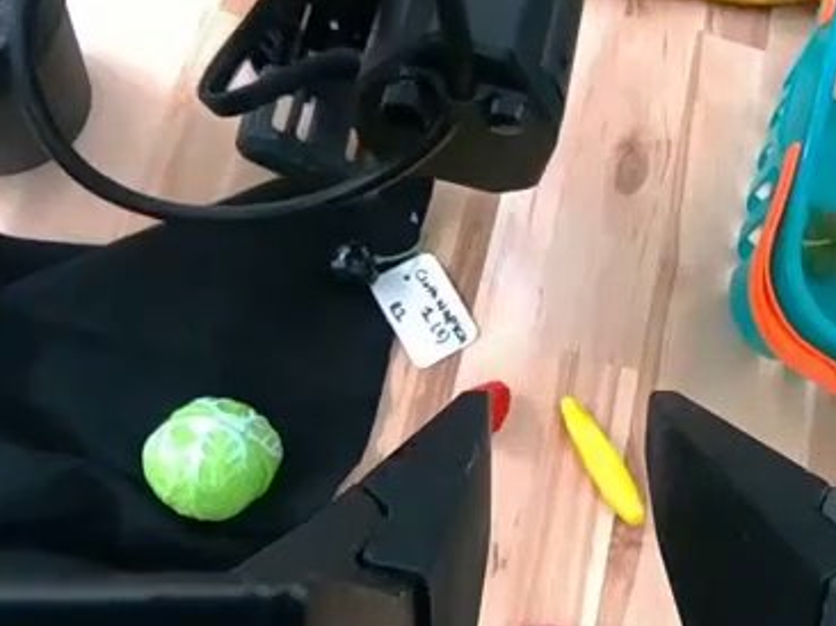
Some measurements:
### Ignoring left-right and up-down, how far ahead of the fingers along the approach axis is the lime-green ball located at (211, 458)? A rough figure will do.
0.15 meters.

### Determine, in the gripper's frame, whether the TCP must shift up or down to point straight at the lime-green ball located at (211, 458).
Down.

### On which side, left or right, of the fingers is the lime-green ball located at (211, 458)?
Left.

